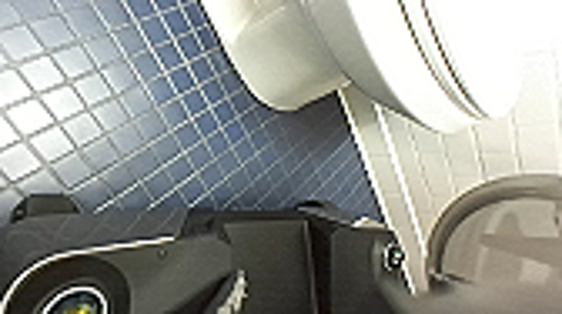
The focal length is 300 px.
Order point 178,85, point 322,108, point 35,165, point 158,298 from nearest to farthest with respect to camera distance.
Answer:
point 158,298 → point 35,165 → point 178,85 → point 322,108

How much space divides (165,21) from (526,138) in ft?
2.731

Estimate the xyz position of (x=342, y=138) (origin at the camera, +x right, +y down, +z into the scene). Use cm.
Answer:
(21.3, -8.7, 97.4)

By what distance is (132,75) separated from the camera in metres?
0.570

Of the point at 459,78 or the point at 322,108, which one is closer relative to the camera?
the point at 459,78

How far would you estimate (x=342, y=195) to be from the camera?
0.973 metres

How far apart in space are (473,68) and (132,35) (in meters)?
0.579

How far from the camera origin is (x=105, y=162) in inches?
21.36

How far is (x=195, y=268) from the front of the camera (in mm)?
366

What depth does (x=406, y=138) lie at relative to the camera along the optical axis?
0.911m

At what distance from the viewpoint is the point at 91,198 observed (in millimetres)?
529

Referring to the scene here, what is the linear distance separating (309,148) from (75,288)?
679mm

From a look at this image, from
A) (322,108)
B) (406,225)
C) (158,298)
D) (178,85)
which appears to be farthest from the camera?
(406,225)

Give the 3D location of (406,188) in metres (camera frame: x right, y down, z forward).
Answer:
(0.439, 0.079, 1.019)

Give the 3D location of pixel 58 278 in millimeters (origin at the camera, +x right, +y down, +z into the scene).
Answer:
(-199, 104, 272)

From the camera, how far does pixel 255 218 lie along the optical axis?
1.654 feet

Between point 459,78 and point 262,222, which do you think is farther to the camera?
point 262,222

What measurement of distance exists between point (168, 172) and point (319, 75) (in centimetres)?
36.6

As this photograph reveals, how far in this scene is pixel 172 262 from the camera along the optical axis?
0.349m

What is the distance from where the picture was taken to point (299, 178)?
848 mm

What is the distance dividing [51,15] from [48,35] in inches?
1.36

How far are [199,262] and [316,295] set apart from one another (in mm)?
260

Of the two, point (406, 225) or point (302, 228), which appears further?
point (406, 225)
